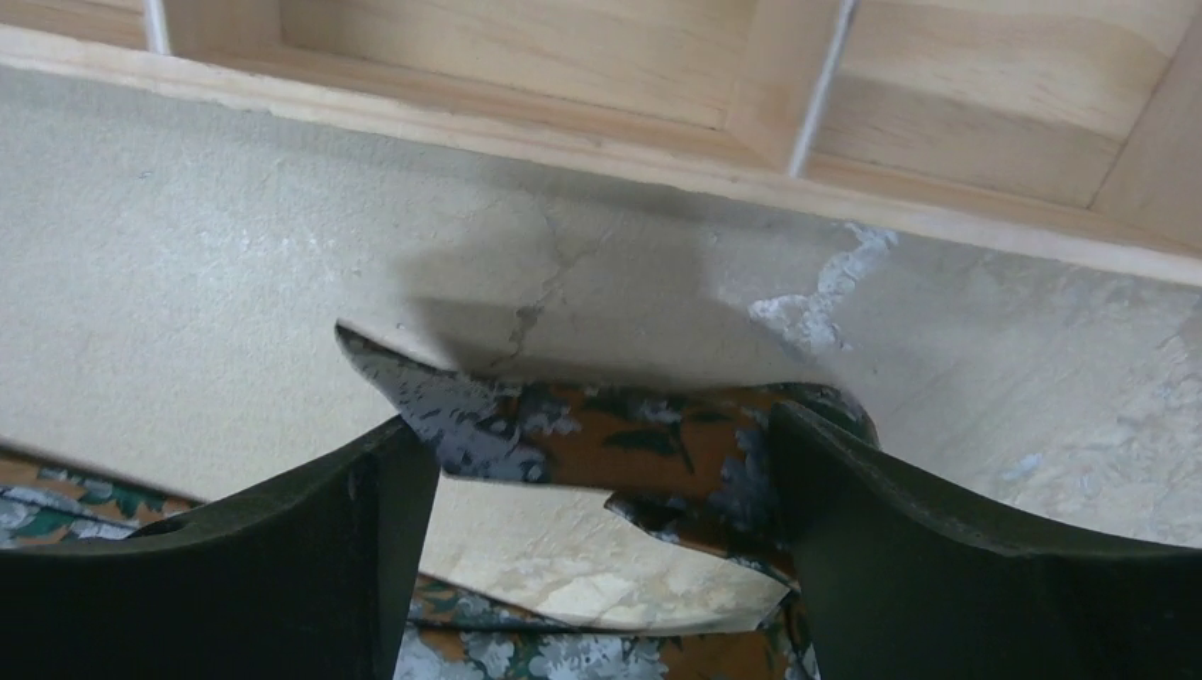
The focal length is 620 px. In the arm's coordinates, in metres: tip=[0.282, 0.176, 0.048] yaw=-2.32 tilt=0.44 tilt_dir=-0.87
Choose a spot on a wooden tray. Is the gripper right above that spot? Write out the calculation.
Wooden tray: at (970, 121)
Going straight down, the gripper lands at: (599, 343)
Offset right in the image ~ 0.096 m
Offset up in the image ~ 0.062 m
Image right, in the arm's axes = (cos(yaw), sin(yaw)) = (cos(-2.32), sin(-2.32)) = (-0.681, -0.732)
Image up, in the arm's axes = (-sin(yaw), cos(yaw)) = (0.732, -0.681)
Move = offset right * image right + offset up * image up = 0.096 * (-0.681, -0.732) + 0.062 * (0.732, -0.681) = (-0.020, -0.112) m
Goal = tip + move = (0.282, 0.176) + (-0.020, -0.112) = (0.262, 0.064) m
Length of the move = sqrt((-0.020)**2 + (-0.112)**2) = 0.114 m
Lined up (within 0.02 m)? 0.114 >= 0.02, so no
